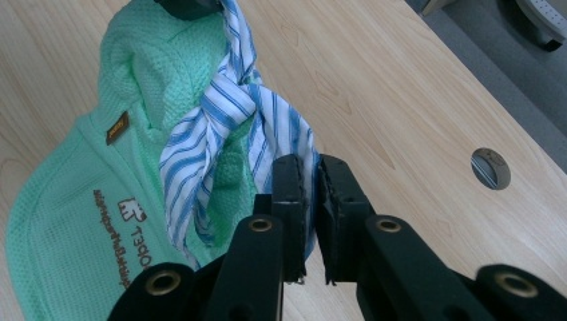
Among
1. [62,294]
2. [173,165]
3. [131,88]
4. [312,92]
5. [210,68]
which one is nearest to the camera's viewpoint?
[173,165]

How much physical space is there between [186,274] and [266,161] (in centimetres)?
4.6

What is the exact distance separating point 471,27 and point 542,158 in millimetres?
1220

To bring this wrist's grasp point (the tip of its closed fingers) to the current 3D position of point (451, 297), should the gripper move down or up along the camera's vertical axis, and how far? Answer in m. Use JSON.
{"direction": "down", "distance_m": 0.017}

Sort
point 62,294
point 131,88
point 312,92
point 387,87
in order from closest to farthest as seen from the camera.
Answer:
1. point 131,88
2. point 62,294
3. point 312,92
4. point 387,87

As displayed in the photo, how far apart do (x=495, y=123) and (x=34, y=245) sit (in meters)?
0.45

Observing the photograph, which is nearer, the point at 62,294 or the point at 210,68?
the point at 210,68

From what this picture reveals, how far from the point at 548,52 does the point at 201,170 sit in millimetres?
1783

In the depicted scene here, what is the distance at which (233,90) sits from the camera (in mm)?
95

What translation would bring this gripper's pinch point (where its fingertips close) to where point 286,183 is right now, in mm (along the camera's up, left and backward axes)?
(0, 8, 33)

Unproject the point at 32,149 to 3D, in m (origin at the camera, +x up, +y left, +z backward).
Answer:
(0.009, 0.201, -0.231)

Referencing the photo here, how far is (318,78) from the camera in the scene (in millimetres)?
313

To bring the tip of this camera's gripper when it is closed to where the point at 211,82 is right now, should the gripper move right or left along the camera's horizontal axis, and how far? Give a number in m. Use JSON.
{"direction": "left", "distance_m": 0.032}

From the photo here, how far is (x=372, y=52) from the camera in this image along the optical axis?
34.3cm

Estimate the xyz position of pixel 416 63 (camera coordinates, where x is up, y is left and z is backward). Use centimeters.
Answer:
(11.7, -16.2, -35.0)

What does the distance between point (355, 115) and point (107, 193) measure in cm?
23.5

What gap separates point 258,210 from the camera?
0.08 metres

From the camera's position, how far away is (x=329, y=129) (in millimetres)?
292

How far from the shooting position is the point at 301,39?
12.94 inches

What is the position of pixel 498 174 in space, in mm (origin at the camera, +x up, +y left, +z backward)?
(-16, -236, -316)

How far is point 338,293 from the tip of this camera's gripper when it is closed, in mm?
165

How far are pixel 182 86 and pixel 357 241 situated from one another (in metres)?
0.09

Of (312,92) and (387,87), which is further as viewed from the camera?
(387,87)

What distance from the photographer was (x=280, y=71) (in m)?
0.31

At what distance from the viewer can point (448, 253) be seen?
0.876 ft

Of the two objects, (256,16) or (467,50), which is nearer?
(256,16)

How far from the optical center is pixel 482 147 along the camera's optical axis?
0.32 metres
